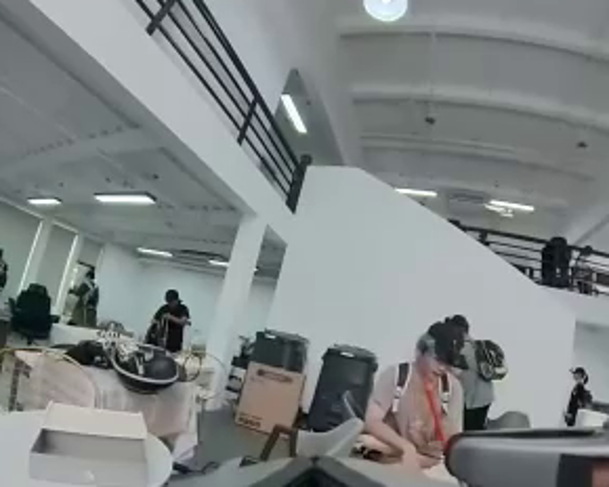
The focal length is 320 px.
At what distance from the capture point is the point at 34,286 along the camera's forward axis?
4.071m

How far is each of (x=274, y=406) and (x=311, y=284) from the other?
176.9 centimetres

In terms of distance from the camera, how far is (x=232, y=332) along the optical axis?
3481 mm

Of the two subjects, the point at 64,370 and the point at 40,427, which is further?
the point at 64,370

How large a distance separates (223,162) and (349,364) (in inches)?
94.60

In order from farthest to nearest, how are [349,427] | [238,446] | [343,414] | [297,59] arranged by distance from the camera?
[297,59] → [343,414] → [238,446] → [349,427]

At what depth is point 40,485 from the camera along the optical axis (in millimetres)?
379

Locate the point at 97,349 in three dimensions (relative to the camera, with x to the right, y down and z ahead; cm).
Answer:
(-111.3, 52.7, 146.0)

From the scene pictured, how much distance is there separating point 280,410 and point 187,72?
3355 millimetres

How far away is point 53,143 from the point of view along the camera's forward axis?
10.896 ft

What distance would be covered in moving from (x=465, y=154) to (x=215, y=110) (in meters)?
5.966

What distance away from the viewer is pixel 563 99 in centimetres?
480.0

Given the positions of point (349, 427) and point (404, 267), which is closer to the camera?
point (349, 427)

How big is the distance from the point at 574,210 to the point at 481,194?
7.934 ft

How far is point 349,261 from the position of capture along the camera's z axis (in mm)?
4243

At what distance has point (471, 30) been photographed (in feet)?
14.486

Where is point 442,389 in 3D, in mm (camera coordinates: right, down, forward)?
(685, 703, 1372)

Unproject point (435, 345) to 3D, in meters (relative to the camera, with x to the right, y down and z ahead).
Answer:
(0.604, 0.453, 1.330)

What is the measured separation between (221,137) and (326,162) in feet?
15.339

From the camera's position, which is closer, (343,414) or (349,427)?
(349,427)

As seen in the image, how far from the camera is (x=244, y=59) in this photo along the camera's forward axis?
3.501 meters

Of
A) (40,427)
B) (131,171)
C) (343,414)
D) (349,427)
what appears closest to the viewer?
(40,427)

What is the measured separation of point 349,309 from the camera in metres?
3.984
